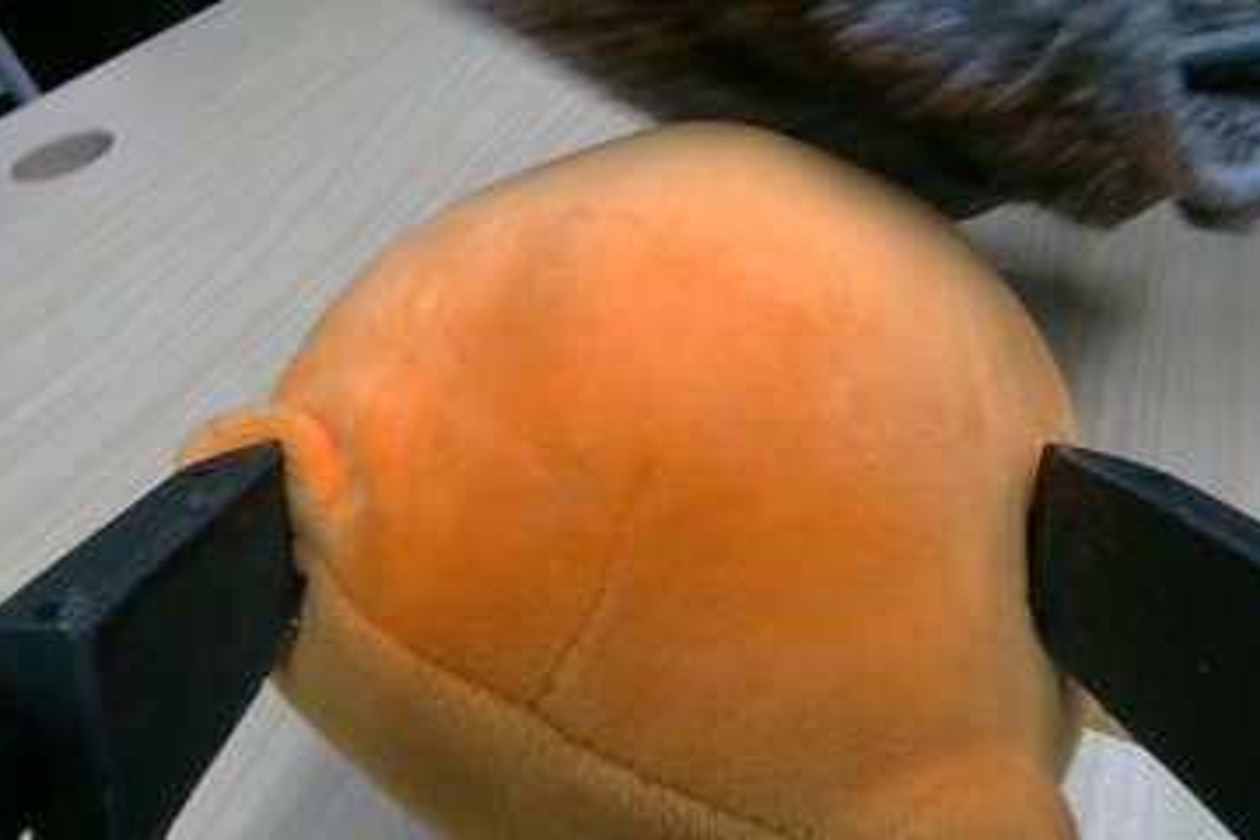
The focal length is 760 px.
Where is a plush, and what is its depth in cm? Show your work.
Position in the image: (666, 411)
Endpoints: (288, 483), (1030, 483)
Size in the image = 1030 - 288 = 742 px
True size: about 8.0 cm
Depth = focal length * true size / size in the image = 760 * 8.0 / 742 = 8.2 cm
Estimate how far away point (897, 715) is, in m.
0.069
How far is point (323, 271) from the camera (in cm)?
27.8
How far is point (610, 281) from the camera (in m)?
0.080
